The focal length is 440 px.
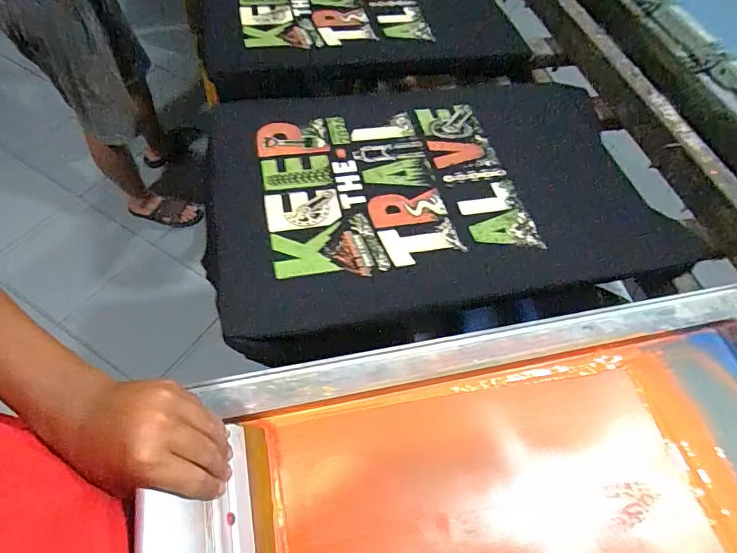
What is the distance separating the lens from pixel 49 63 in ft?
3.548

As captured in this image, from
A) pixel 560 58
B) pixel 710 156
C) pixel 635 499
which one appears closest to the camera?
pixel 635 499

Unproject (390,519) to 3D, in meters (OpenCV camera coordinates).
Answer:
(0.021, 0.227, 0.412)

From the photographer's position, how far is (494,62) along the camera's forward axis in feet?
2.914

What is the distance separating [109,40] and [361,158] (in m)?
0.927

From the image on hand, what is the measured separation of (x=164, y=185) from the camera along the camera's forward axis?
1.637 metres

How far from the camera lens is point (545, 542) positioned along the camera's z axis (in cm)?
40.5

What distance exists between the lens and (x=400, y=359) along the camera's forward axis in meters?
0.454

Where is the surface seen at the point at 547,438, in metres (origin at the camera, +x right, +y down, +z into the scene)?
(0.181, 0.164, 0.446)

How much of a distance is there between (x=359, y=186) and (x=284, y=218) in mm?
117

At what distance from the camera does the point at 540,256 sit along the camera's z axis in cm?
57.0

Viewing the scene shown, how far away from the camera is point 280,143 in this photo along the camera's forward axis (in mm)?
643

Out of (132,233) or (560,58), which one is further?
(132,233)

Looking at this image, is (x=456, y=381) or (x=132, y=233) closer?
(x=456, y=381)

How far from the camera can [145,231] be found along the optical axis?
1.619 meters

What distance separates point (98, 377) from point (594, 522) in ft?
1.482

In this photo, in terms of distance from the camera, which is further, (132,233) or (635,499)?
(132,233)

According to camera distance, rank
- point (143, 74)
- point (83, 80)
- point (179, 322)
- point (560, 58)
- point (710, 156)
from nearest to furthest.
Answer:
point (710, 156)
point (560, 58)
point (83, 80)
point (143, 74)
point (179, 322)

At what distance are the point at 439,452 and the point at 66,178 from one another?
5.932ft

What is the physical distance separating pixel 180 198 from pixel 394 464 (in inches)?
59.04

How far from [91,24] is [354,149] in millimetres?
825

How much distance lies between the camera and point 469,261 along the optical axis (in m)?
0.561

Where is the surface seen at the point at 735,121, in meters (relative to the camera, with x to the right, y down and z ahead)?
(0.598, -0.253, 0.719)
